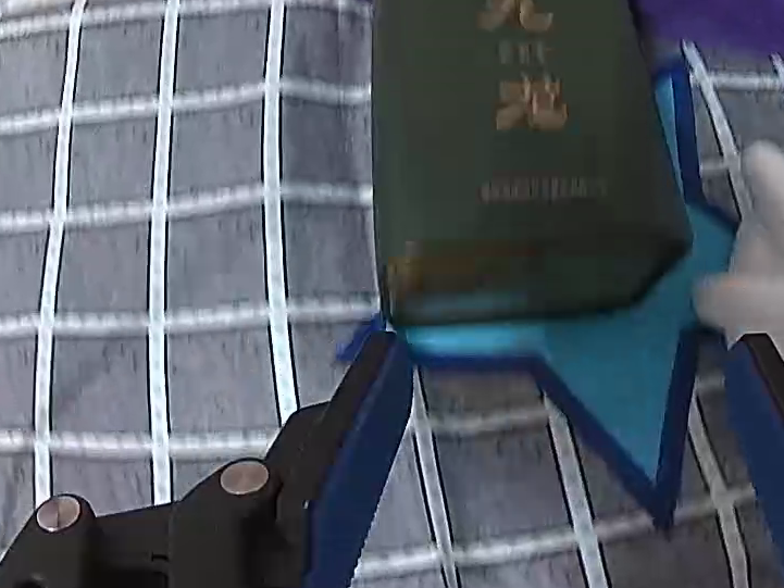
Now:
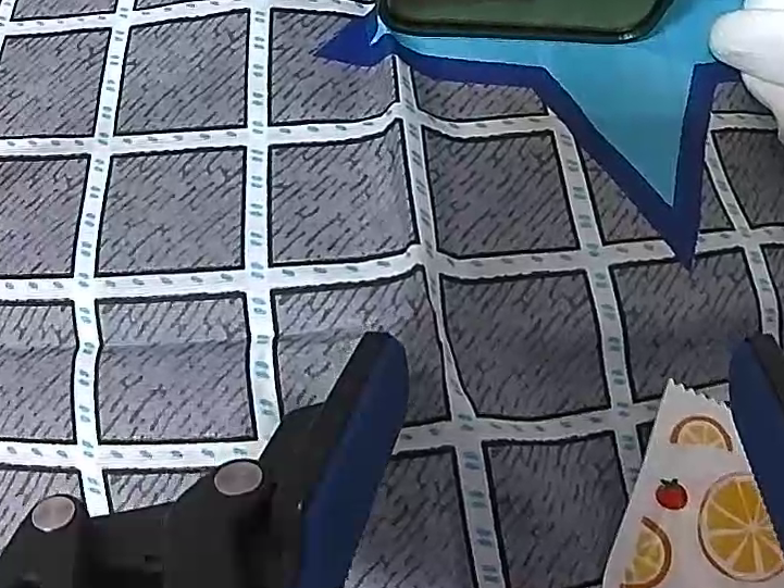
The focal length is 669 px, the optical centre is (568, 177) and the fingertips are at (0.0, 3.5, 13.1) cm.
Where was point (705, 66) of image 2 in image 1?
[690, 334]
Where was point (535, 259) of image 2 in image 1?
[535, 539]
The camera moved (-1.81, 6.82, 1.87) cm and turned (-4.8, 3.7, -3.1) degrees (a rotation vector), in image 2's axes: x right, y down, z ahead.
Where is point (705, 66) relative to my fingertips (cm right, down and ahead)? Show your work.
Match in image 1: (690, 334)
Lens distortion: small
Without the rotation = (690, 334) rotated by (4.8, -3.7, 3.1) degrees = (637, 280)
Disparity in y = 280 - 66 = 214 px
Pixels from centre = 280 - 177 = 103 px
Depth = (focal length * move down - pixels from centre * move ahead) / disparity = (669 * 6.82 - 103 * 1.87) / 214 = (4562.58 - 192.61) / 214 = 4369.97 / 214 = 20.4 cm
Right of the camera = (x - centre x) * depth / focal length = (705 - 568) * 20.4 / 669 = 4.2 cm
Down from the camera = (y - centre y) * depth / focal length = (66 - 177) * 20.4 / 669 = -3.4 cm
Offset = (right, down, depth) - fingertips = (4.2, -3.4, 20.4) - (0.0, 3.5, 13.1) = (4.2, -6.9, 7.3) cm
Would the fingertips close on that exact spot? no
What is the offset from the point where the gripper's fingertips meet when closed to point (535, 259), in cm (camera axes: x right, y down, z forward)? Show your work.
Match in image 1: (535, 539)
Lens distortion: too large to triangulate
Estimated depth ~ 15.8 cm
Right of the camera = (x - centre x) * depth / focal length = (535 - 568) * 15.8 / 669 = -0.8 cm
Down from the camera = (y - centre y) * depth / focal length = (259 - 177) * 15.8 / 669 = 1.9 cm
Offset = (right, down, depth) - fingertips = (-0.8, 1.9, 15.8) - (0.0, 3.5, 13.1) = (-0.8, -1.6, 2.7) cm
Would the fingertips close on that exact spot? no
